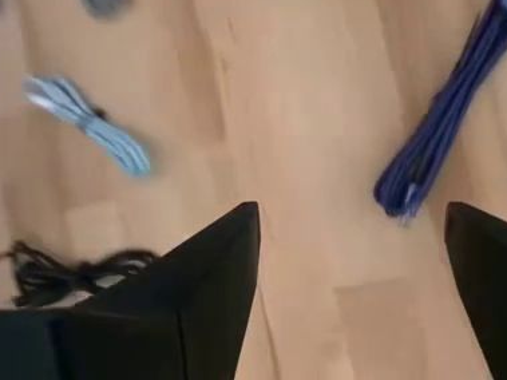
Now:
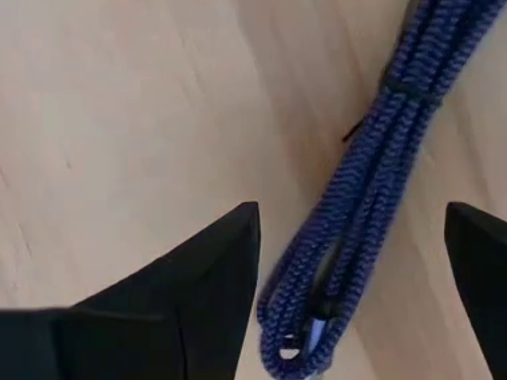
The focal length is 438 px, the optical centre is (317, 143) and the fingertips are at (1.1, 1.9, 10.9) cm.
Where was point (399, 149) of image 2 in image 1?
[457, 108]
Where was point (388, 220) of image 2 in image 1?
[450, 146]
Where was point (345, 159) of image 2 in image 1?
[428, 112]
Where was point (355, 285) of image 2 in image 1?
[428, 177]
